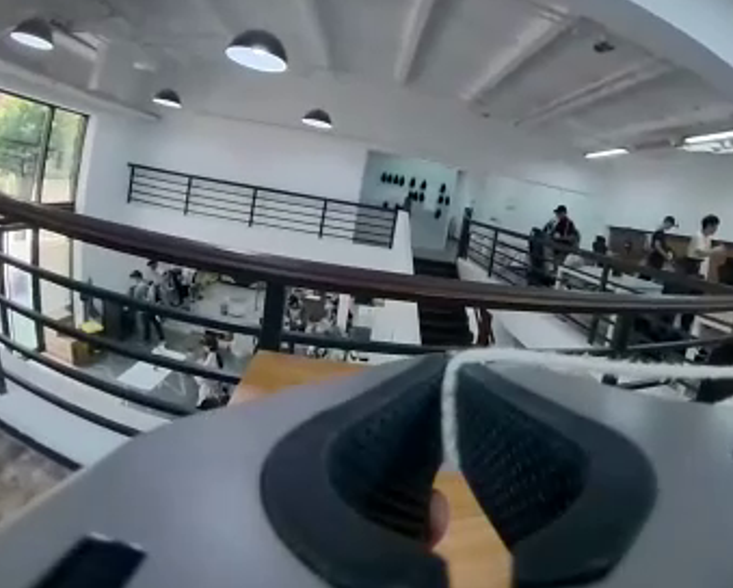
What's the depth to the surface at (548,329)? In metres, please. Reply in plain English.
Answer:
About 3.53 m.
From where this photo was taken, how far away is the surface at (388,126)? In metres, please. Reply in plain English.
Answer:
Maybe 5.58 m.
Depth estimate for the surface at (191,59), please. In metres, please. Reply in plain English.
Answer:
Close to 5.05 m.
